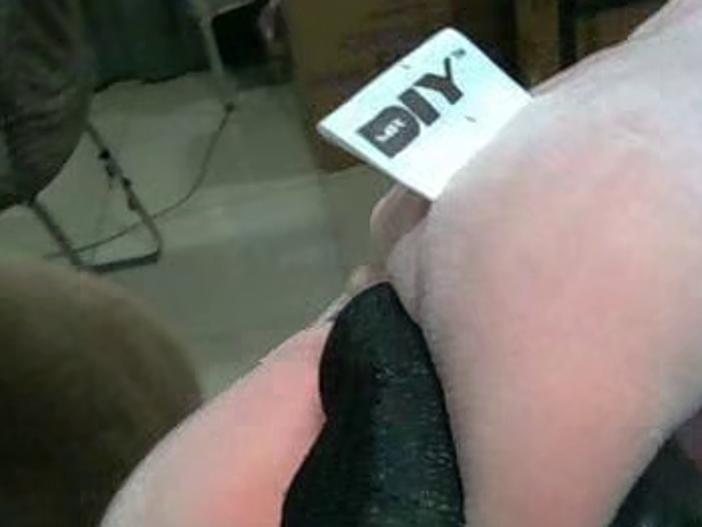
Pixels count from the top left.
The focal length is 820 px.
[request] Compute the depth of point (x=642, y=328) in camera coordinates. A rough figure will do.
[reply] 60 mm
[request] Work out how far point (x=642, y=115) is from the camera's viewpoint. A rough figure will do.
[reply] 74 mm
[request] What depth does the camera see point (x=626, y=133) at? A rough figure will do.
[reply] 71 mm
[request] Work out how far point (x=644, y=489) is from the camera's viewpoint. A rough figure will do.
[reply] 59 mm
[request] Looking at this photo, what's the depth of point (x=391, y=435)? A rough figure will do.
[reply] 64 mm
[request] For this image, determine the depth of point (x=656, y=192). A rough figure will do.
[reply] 65 mm
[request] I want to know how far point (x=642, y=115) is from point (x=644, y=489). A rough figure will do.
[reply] 34 mm
